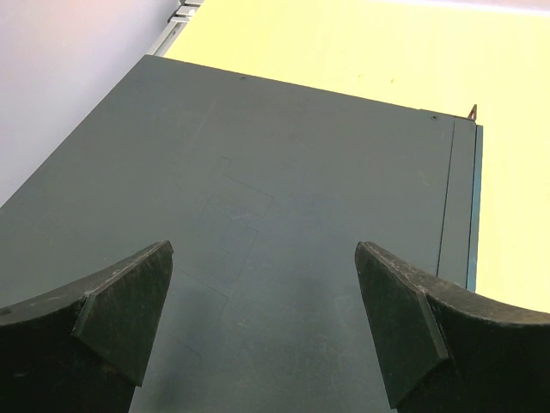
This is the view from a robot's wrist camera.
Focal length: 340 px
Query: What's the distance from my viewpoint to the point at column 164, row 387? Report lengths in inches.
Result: 6.2 inches from the camera.
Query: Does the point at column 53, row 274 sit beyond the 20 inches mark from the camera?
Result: no
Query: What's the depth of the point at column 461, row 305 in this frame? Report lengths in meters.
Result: The point at column 461, row 305 sits about 0.076 meters away.
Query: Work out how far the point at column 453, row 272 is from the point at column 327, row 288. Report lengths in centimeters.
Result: Estimated: 7.0 centimeters.
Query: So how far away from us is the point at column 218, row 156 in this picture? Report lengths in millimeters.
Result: About 239 millimeters from the camera.
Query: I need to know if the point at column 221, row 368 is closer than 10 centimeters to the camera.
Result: no
